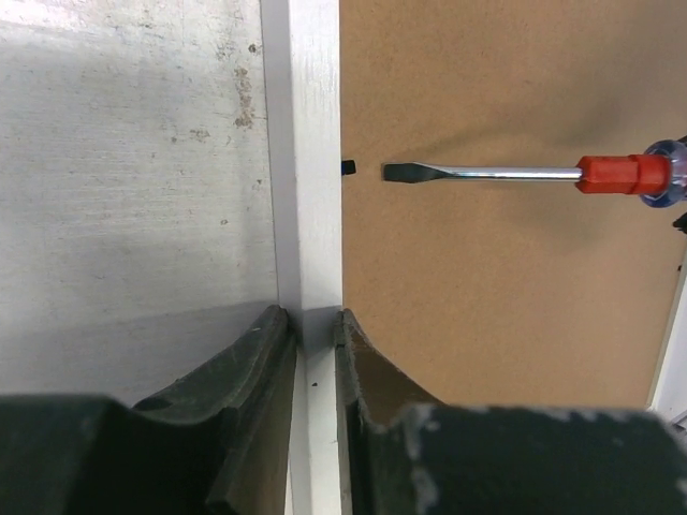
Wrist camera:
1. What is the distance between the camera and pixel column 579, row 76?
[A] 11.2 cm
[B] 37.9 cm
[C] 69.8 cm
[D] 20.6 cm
D
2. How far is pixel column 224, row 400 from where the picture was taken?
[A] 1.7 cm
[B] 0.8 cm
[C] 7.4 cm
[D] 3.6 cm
C
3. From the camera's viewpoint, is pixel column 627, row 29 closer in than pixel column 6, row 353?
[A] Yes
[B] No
B
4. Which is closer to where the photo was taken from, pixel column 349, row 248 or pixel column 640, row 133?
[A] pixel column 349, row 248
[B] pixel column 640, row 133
A
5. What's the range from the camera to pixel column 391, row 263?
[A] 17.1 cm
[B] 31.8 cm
A
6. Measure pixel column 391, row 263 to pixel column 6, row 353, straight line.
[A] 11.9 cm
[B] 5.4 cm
A
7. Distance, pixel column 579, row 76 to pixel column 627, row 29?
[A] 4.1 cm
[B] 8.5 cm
A
